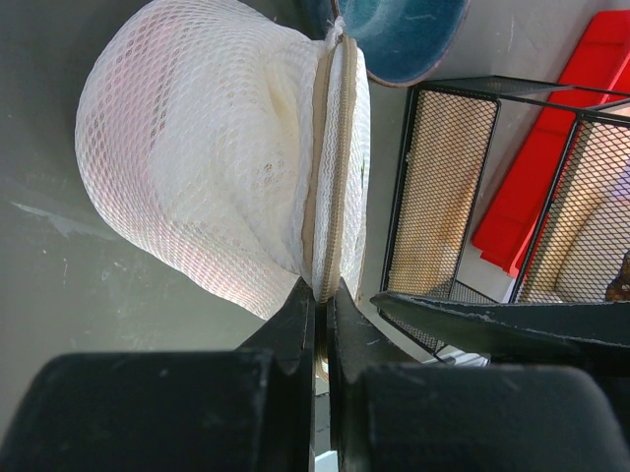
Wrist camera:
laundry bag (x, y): (188, 157)
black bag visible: no
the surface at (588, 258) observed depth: 35.7 centimeters
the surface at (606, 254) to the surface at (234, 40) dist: 36.2 centimeters
